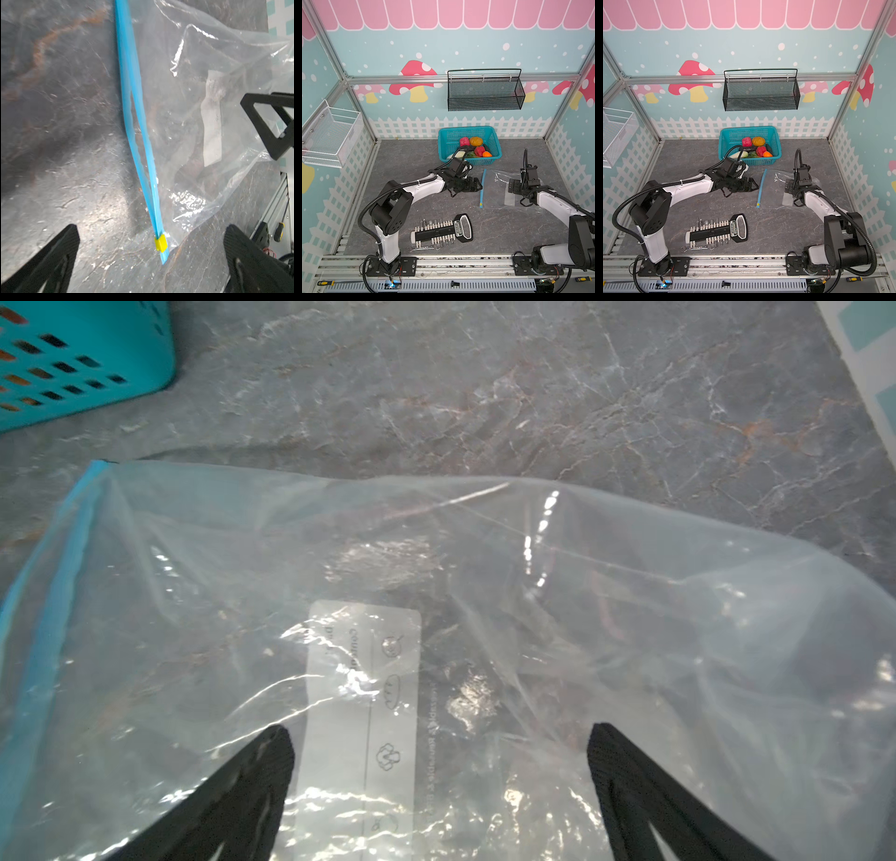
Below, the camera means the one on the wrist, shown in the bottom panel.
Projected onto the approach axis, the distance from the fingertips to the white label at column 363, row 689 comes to 0.050 meters.
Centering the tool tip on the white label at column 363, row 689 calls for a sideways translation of 0.036 meters left.
